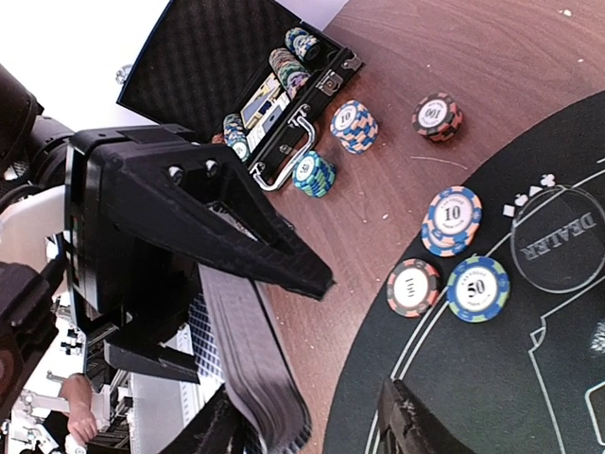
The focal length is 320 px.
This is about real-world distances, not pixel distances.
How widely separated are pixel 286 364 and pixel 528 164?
190 millimetres

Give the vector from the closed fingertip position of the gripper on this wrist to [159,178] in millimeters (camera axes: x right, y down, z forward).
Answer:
(-48, -69, 1)

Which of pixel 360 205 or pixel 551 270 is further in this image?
pixel 360 205

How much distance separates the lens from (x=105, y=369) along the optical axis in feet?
9.62

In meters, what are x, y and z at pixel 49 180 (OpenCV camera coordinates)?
(-0.120, -0.021, 0.115)

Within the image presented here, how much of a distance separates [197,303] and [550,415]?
0.634ft

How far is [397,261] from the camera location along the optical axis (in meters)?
0.23

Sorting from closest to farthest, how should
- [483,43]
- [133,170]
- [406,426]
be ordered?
1. [406,426]
2. [133,170]
3. [483,43]

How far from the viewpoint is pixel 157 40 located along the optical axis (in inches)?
17.12

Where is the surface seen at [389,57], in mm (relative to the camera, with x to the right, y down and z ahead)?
(90, -183, 311)

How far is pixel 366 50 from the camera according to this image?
0.35m

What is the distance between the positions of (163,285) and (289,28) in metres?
0.49

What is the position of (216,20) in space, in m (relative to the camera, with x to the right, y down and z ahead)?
(-0.151, -0.337, 0.442)

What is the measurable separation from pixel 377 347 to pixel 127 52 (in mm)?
585

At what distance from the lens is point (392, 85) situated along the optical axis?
295 mm

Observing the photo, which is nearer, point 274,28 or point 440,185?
point 440,185

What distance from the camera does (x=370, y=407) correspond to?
20.4cm

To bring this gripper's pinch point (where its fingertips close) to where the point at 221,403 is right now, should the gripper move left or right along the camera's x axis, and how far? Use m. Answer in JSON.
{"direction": "left", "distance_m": 0.025}

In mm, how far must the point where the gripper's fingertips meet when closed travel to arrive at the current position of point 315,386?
183

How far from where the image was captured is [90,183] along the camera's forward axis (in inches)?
3.56

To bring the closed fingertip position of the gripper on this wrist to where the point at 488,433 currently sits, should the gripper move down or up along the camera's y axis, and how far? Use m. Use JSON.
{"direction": "down", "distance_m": 0.065}

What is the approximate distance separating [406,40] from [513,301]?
0.28m

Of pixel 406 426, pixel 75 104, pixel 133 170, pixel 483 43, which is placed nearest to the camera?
pixel 406 426

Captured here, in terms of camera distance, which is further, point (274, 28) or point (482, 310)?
point (274, 28)

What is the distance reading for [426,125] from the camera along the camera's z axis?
0.23 meters

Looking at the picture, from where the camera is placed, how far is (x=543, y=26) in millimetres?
174

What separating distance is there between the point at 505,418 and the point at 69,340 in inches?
156.19
